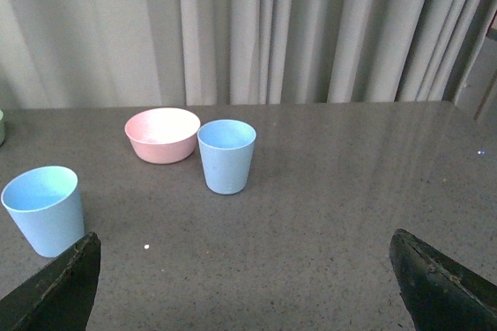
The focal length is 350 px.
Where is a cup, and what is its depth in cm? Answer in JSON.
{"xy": [41, 199], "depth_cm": 40.5}
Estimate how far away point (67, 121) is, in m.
0.672
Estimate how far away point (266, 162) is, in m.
0.553
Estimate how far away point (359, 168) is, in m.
0.538
